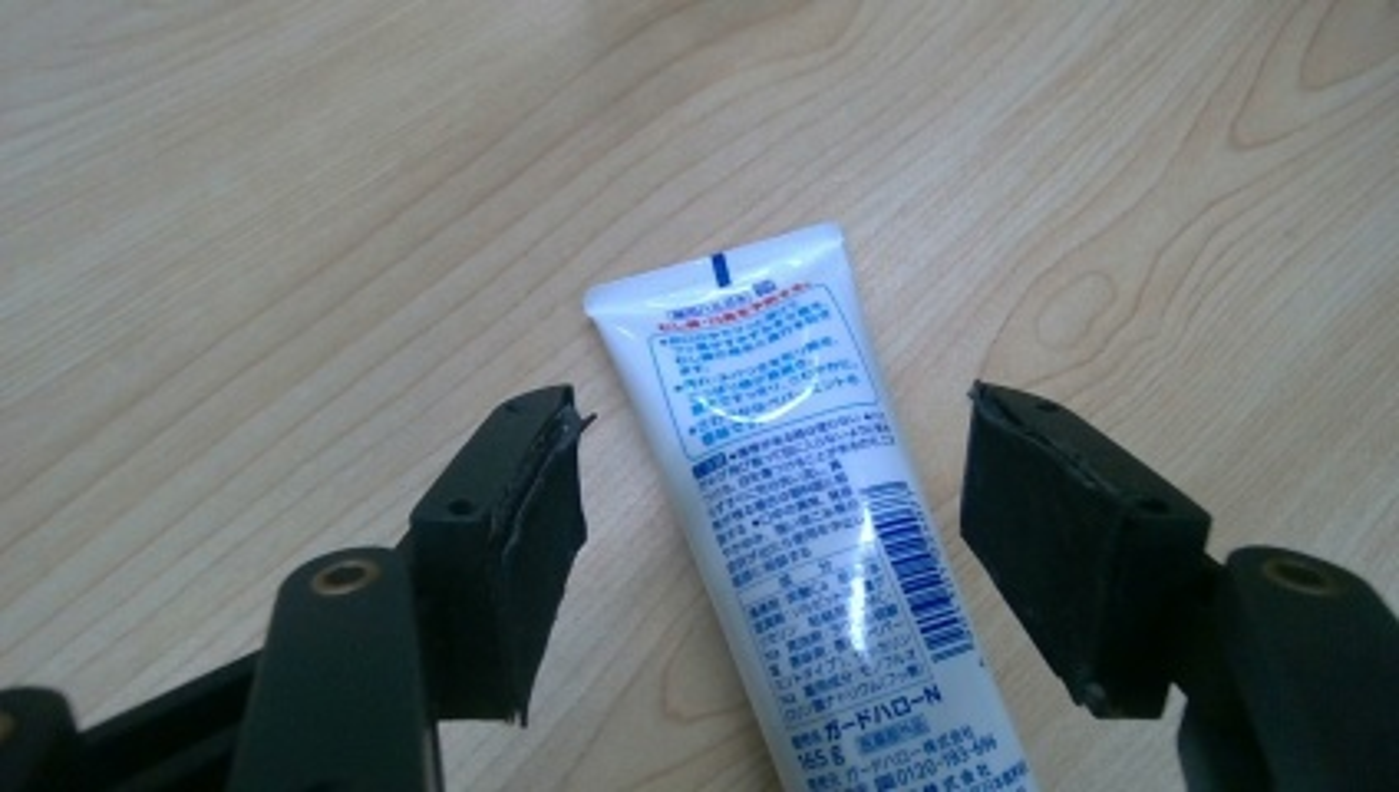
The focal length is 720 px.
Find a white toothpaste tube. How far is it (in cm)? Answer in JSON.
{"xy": [730, 328], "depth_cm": 15.9}
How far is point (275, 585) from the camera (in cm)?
15.4
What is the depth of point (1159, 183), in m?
0.179
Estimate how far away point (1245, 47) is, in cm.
19.1
